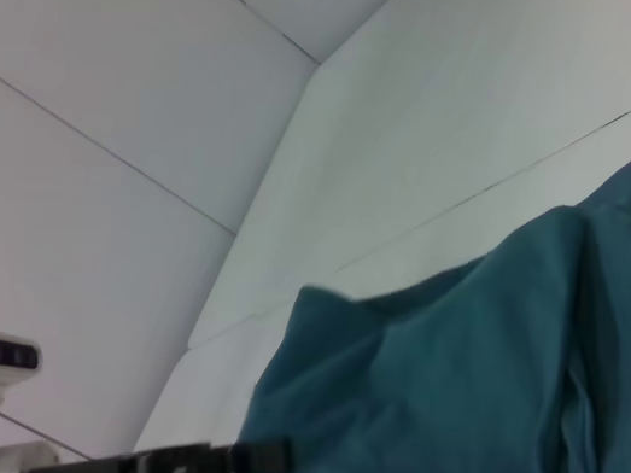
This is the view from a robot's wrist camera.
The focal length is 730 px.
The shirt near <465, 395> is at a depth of thirty-nine centimetres.
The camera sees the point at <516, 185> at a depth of fifty-two centimetres.
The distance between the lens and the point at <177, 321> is one hundred six centimetres.
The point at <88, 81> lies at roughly one hundred nine centimetres from the camera.
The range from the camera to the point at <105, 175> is one hundred seven centimetres.
